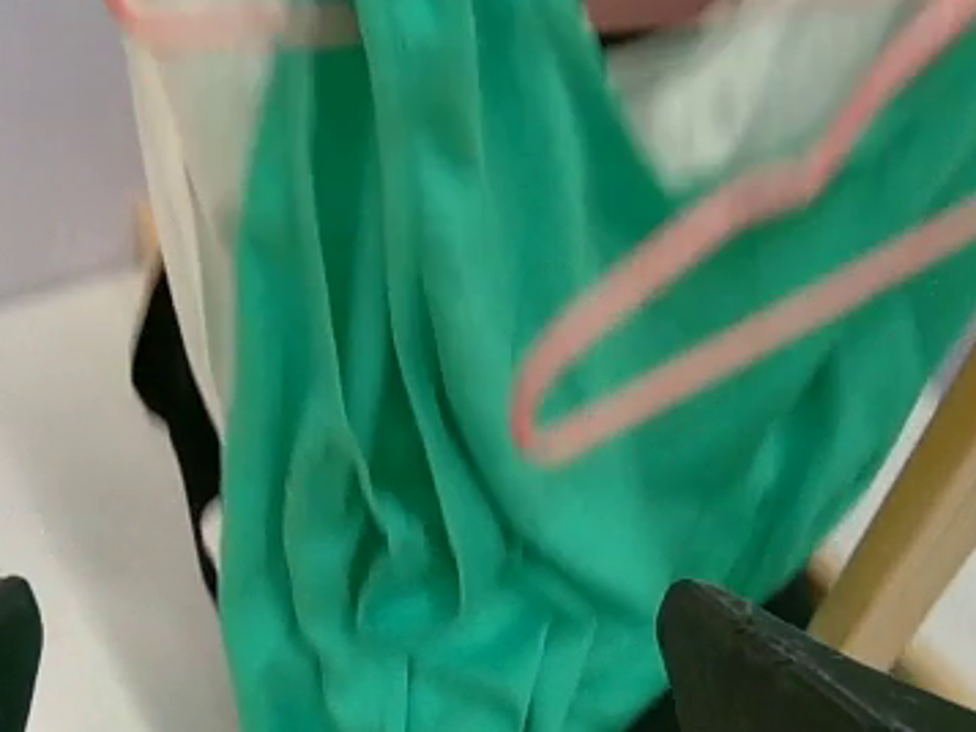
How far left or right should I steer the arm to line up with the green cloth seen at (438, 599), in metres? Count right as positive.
0.026

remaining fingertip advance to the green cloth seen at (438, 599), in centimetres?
14.5

